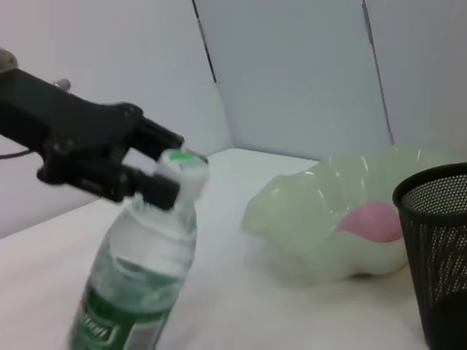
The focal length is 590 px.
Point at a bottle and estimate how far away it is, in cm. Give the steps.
Pixel: (133, 282)
Endpoints: (103, 239), (187, 272)
Apparent span = √((187 - 103)² + (272 - 239)²) = 90 px
Physical span ≈ 5.9 cm
Depth = focal length · physical span / apparent span = 590 · 5.9 / 90 = 38.7 cm
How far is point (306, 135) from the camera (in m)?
0.849
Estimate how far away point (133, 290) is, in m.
0.379
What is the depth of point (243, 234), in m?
0.641
